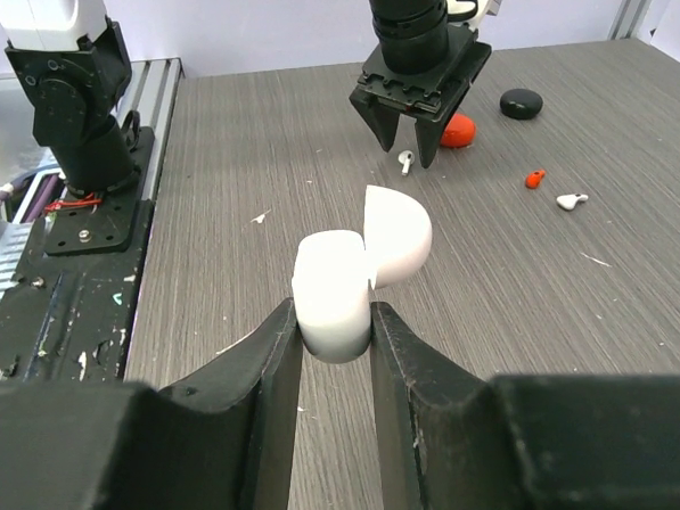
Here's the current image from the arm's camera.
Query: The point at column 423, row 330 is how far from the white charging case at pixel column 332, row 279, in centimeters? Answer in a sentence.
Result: Measured point to point, the white charging case at pixel column 332, row 279 and the point at column 423, row 330 are 22.1 cm apart.
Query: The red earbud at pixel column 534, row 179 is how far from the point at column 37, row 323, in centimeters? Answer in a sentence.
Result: Measured point to point, the point at column 37, row 323 and the red earbud at pixel column 534, row 179 are 44.2 cm apart.
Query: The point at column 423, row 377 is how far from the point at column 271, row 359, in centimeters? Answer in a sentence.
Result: Measured point to point, the point at column 271, row 359 and the point at column 423, row 377 are 3.2 cm apart.
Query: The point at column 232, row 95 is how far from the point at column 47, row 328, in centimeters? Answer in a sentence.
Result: Measured point to point, the point at column 47, row 328 and the point at column 232, row 95 are 37.7 cm apart.
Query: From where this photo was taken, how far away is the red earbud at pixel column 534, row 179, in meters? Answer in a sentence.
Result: From where the picture was taken, the red earbud at pixel column 534, row 179 is about 0.428 m away.
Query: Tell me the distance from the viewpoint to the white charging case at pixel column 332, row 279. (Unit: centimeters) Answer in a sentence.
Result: Relative to the camera, the white charging case at pixel column 332, row 279 sits at a depth of 11.7 cm.
